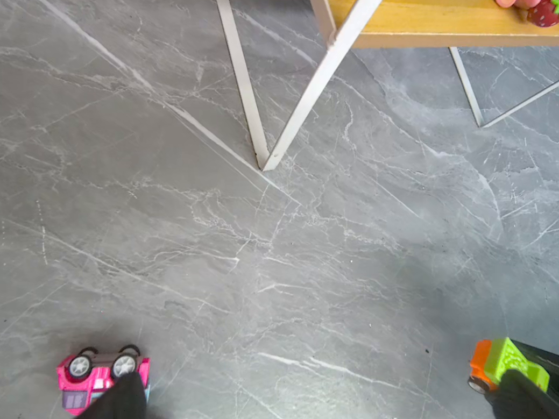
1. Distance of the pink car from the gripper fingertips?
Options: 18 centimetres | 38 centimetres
18 centimetres
